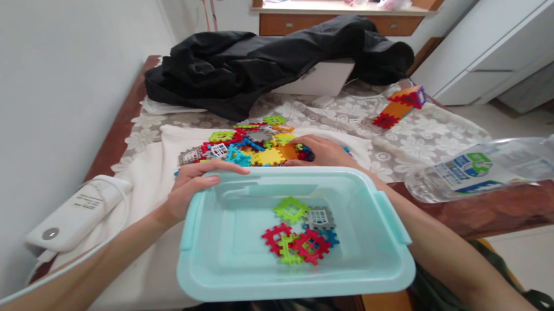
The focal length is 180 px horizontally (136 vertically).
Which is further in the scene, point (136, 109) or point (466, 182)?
point (136, 109)

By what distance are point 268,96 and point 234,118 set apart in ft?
0.633

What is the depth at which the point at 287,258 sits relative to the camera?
278 millimetres

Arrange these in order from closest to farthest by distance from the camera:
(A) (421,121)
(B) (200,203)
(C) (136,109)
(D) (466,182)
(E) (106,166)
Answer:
1. (B) (200,203)
2. (D) (466,182)
3. (E) (106,166)
4. (C) (136,109)
5. (A) (421,121)

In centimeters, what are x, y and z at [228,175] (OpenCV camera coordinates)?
(-6.9, 3.8, 25.6)

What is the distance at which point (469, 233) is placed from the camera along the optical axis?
0.361m

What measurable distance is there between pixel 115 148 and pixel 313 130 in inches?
18.81

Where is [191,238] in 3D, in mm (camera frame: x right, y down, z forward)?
(-92, 118, 188)

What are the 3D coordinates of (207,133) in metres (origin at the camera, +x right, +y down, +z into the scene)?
(-0.164, -0.070, 0.424)

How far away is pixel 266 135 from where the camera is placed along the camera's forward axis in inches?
16.40

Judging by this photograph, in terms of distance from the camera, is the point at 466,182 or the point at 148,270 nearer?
the point at 148,270

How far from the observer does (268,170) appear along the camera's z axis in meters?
0.262

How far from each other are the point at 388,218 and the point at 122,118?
25.39 inches

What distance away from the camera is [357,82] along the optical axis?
686 millimetres

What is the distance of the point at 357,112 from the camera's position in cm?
57.7

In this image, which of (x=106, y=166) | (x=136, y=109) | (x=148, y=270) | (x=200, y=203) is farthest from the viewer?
(x=136, y=109)

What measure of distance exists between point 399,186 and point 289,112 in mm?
368

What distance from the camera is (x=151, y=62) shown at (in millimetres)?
706

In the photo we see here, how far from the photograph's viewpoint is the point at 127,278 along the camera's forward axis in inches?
9.49

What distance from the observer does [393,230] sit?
0.716ft

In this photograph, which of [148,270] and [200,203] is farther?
[148,270]

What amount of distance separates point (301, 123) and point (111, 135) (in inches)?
19.21

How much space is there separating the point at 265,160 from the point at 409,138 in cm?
41.3
